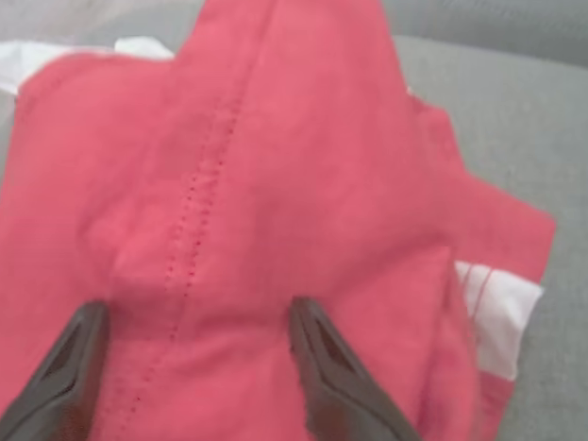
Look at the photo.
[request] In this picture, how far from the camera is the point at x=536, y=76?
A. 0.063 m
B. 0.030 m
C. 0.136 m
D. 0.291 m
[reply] D
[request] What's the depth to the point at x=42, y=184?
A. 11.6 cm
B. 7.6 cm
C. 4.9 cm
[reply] A
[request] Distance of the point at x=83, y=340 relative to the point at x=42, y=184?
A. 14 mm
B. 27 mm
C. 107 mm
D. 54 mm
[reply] D
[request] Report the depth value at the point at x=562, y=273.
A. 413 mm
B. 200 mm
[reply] B
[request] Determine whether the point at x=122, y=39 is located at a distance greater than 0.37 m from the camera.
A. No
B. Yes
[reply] A
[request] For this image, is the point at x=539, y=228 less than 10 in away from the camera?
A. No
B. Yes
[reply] B
